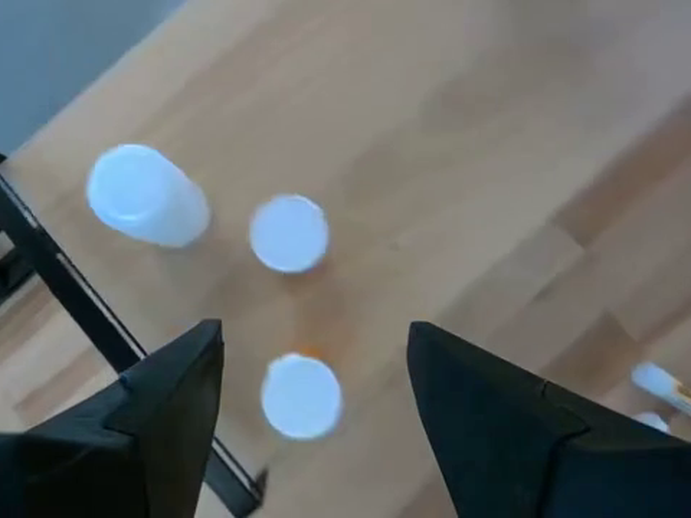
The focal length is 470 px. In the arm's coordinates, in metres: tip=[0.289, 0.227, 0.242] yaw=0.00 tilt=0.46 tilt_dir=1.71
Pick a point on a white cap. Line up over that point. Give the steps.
White cap: at (300, 394)
Going straight down, the gripper lands at: (321, 328)
Offset right in the image ≈ -0.007 m
Offset up in the image ≈ -0.019 m
Image right, in the arm's axes = (cos(yaw), sin(yaw)) = (cos(0.00), sin(0.00)) = (1.000, 0.000)
Image up, in the arm's axes = (-sin(yaw), cos(yaw)) = (0.000, 1.000)
Move = offset right × image right + offset up × image up = -0.007 × (1.000, 0.000) + (-0.019) × (0.000, 1.000) = (-0.007, -0.019) m
Goal = tip + move = (0.289, 0.227) + (-0.007, -0.019) = (0.282, 0.208) m
Length of the move = √((-0.007)² + (-0.019)²) = 0.02025 m
Lined up to begin with (within 0.02 m)? 0.02025 ≥ 0.02, so no
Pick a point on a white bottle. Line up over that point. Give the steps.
White bottle: at (146, 200)
Going straight down, the gripper lands at: (321, 328)
Offset right in the image ≈ -0.061 m
Offset up in the image ≈ 0.046 m
Image right, in the arm's axes = (cos(yaw), sin(yaw)) = (cos(0.00), sin(0.00)) = (1.000, 0.000)
Image up, in the arm's axes = (-sin(yaw), cos(yaw)) = (0.000, 1.000)
Move = offset right × image right + offset up × image up = -0.061 × (1.000, 0.000) + 0.046 × (0.000, 1.000) = (-0.061, 0.046) m
Goal = tip + move = (0.289, 0.227) + (-0.061, 0.046) = (0.228, 0.273) m
Length of the move = √((-0.061)² + 0.046²) = 0.076 m
Lined up to begin with (within 0.02 m)? 0.076 ≥ 0.02, so no
